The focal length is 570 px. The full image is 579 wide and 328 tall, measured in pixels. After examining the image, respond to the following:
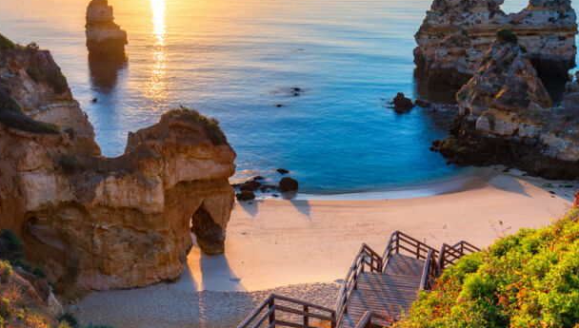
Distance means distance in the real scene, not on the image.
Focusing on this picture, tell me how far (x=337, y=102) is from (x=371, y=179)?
846 inches

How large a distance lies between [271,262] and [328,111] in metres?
33.8

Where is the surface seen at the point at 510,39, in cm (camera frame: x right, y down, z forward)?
(2052, -1160, 5360)

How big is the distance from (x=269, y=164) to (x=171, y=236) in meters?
21.8

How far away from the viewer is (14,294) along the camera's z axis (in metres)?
15.2

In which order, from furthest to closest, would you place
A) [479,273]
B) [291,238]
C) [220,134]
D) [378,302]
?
[291,238], [220,134], [378,302], [479,273]

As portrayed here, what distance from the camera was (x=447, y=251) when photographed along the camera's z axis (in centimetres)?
1971

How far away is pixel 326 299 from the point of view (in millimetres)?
23850

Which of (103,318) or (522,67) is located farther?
(522,67)

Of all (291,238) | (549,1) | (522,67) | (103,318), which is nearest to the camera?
(103,318)

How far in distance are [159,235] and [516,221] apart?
20640mm

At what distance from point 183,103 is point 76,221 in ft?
139

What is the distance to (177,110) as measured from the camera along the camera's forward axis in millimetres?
25652

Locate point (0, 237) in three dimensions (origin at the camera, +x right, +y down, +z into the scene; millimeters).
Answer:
(-10693, 2706, 21073)

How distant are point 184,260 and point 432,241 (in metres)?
13.2

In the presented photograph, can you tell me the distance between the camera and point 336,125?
5658 centimetres

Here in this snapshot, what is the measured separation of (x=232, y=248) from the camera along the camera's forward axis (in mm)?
30482

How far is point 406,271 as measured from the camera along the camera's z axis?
18575mm

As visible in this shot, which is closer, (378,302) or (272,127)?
(378,302)

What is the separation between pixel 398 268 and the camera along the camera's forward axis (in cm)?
1874

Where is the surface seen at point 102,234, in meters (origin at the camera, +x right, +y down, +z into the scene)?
(-7.88, 2.96, 24.06)

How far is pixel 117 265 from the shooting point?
24.4 m

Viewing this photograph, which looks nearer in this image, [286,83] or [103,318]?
[103,318]
